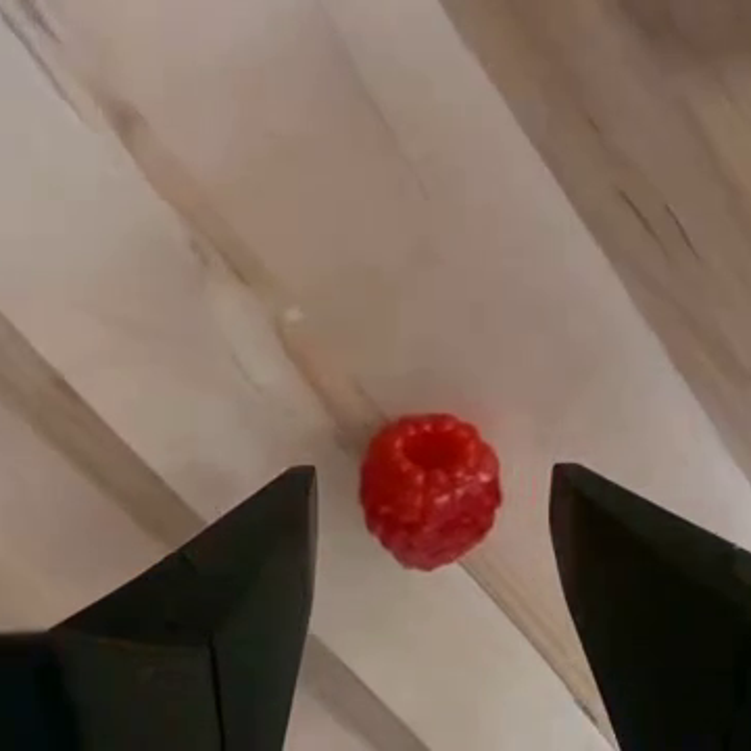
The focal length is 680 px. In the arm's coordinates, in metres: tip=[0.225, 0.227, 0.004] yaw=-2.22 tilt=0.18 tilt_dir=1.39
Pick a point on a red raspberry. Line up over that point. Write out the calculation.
Red raspberry: pixel (430, 487)
Spot straight below the gripper: (444, 491)
Error right in the image ≈ -0.002 m
Error up in the image ≈ 0.002 m
Image right, in the arm's axes = (cos(yaw), sin(yaw)) = (cos(-2.22), sin(-2.22)) = (-0.605, -0.797)
Image up, in the arm's axes = (-sin(yaw), cos(yaw)) = (0.797, -0.605)
Move = error right · image right + error up · image up = -0.002 · (-0.605, -0.797) + 0.002 · (0.797, -0.605) = (0.003, 0.000) m
Target = tip + move = (0.225, 0.227) + (0.003, 0.000) = (0.228, 0.227) m
Length of the move = √(0.003² + 0.000²) = 0.003 m
Lined up already (within 0.02 m)? 0.003 < 0.02, so yes
